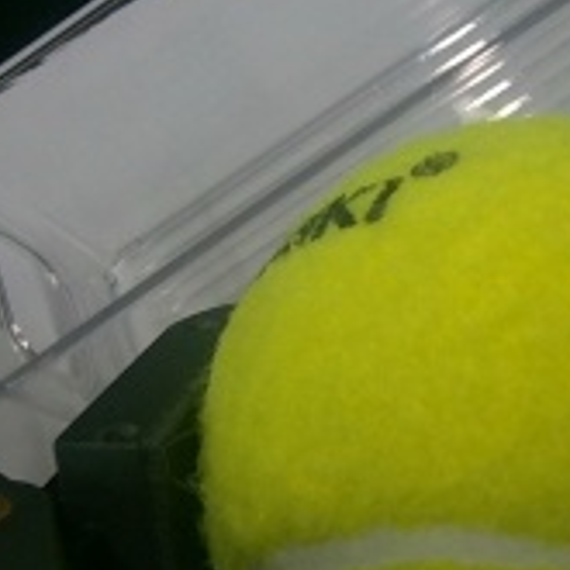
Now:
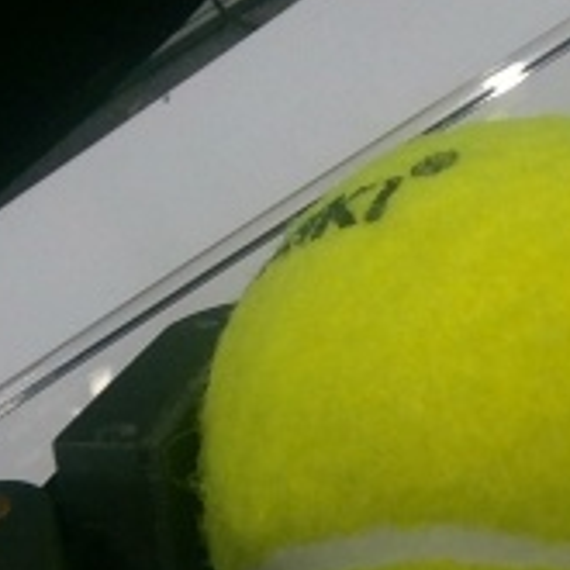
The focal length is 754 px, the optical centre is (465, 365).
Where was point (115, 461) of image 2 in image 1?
on the gripper
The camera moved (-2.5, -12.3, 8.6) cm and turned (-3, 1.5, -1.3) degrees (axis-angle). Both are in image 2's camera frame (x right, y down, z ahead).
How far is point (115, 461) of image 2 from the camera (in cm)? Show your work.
Same point in image 1: it moves with the camera, so can't triangulate
Depth ≈ 7.0 cm
